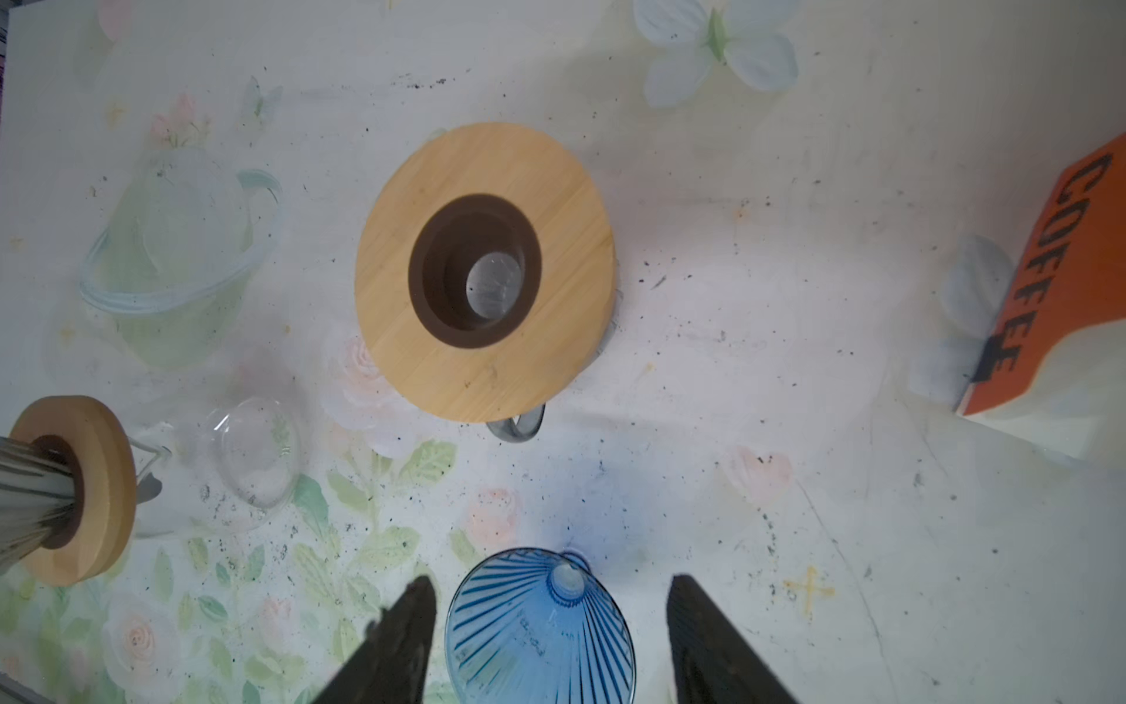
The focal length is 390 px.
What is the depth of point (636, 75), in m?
0.257
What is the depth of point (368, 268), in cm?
18.3
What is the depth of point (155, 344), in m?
0.378
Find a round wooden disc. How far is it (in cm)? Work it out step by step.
Pixel: (478, 379)
Edges: (485, 124), (485, 421)
Size in the image = 421 - 124 = 297 px
Real size ≈ 11.9 cm
Distance = focal length * real size / size in the image = 390 * 11.9 / 297 = 15.6 cm
